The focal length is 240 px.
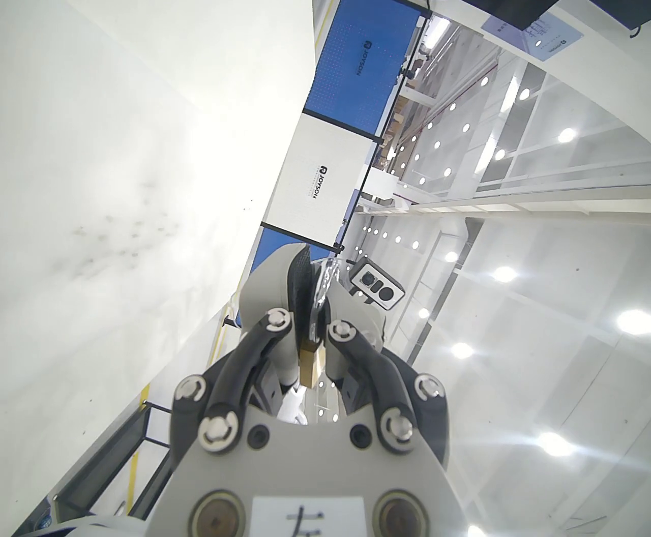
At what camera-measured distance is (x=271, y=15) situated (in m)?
0.240

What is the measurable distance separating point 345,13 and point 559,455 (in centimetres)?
773.9

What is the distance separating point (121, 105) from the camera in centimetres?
13.1

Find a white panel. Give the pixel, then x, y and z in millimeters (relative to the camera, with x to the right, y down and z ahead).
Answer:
[319, 182], at (35, -1012, 2873)

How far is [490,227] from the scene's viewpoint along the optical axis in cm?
623.7

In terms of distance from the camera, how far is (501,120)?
633.2cm

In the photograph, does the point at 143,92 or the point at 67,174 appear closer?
the point at 67,174

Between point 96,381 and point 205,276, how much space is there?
0.200 meters

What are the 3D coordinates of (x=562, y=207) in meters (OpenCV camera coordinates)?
(5.268, -1.294, 4.857)

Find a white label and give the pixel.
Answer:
(307, 518)

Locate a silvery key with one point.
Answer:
[321, 296]

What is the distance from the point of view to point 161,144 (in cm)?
17.5

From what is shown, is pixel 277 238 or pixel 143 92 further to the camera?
pixel 277 238

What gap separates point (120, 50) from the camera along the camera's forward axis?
11.5 cm

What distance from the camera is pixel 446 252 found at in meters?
7.228

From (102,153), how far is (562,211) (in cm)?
732.3

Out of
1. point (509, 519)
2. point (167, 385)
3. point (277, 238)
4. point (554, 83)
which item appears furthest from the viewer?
point (554, 83)

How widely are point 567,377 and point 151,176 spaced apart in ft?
22.172

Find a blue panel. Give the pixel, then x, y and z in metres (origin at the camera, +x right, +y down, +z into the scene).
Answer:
[364, 67], at (0.520, -2.150, 2.511)

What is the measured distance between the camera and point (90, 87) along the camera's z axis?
0.109 meters

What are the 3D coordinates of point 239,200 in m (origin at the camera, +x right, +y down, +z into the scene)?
(-0.125, -0.111, 0.395)
